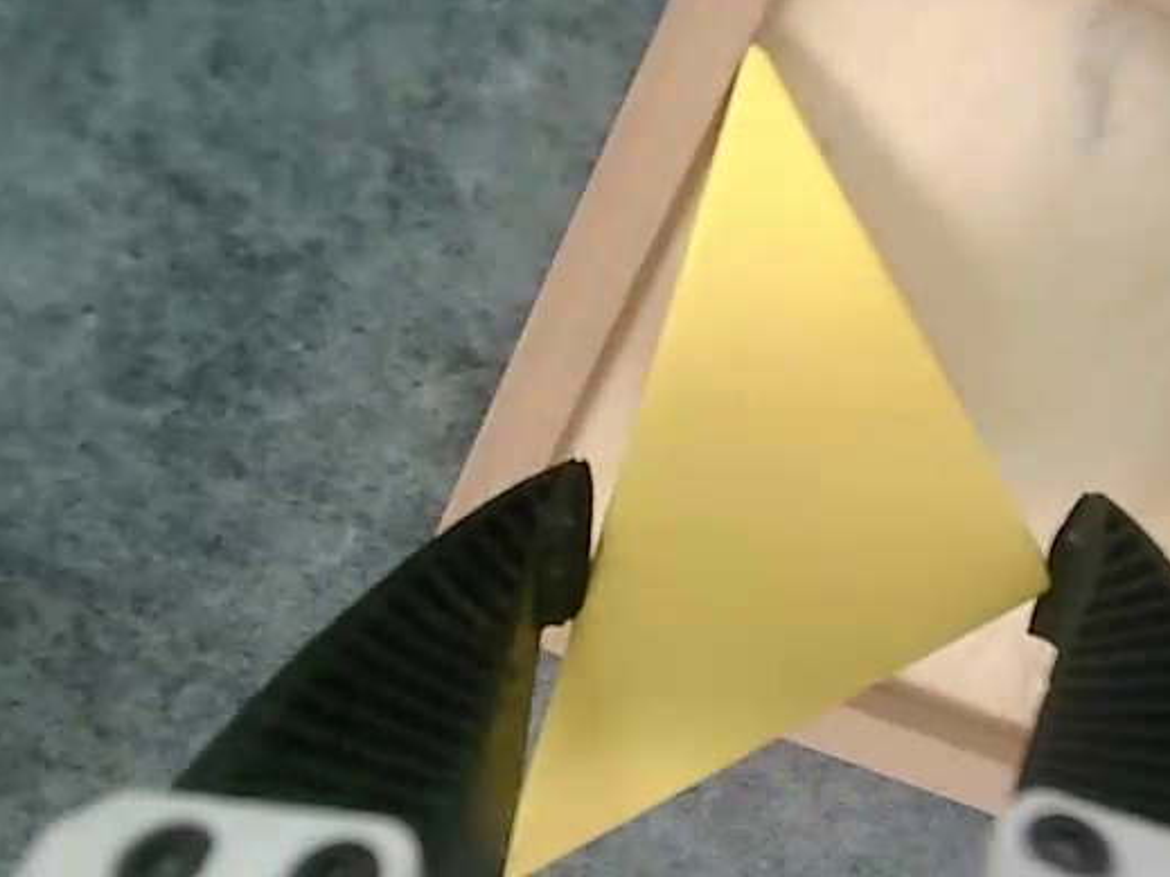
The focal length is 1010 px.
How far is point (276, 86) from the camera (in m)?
0.12
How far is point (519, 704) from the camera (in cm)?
9.6
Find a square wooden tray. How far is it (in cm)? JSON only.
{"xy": [632, 176], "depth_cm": 12.2}
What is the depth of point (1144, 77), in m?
0.12
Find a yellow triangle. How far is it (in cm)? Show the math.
Position in the image: (792, 384)
Endpoints: (626, 460), (1040, 584)
Size in pixels = √((1040 − 626)² + (584 − 460)²) = 432 px
Real size ≈ 4.6 cm
Distance = focal length × real size / size in pixels = 1010 × 4.6 / 432 = 10.8 cm
